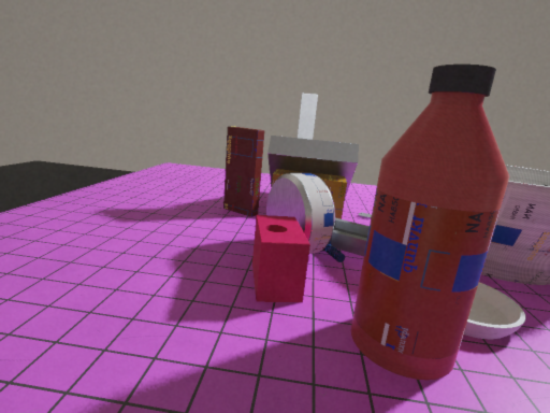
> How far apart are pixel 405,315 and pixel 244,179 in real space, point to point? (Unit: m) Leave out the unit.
0.306
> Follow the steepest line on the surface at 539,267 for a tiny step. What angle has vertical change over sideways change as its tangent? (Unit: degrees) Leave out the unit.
70
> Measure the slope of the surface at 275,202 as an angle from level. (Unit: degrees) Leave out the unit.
90
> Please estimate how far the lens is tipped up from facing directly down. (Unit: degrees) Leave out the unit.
74
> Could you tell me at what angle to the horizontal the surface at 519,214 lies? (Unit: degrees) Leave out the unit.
81
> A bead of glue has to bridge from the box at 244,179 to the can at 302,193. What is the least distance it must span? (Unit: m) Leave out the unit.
0.076
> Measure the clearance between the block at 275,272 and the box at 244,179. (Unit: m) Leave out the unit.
0.144
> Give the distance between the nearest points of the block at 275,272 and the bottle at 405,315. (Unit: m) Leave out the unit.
0.041
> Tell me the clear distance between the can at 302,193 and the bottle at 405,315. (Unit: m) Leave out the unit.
0.076
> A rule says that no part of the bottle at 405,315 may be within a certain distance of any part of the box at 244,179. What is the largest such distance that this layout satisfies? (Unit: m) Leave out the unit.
0.238
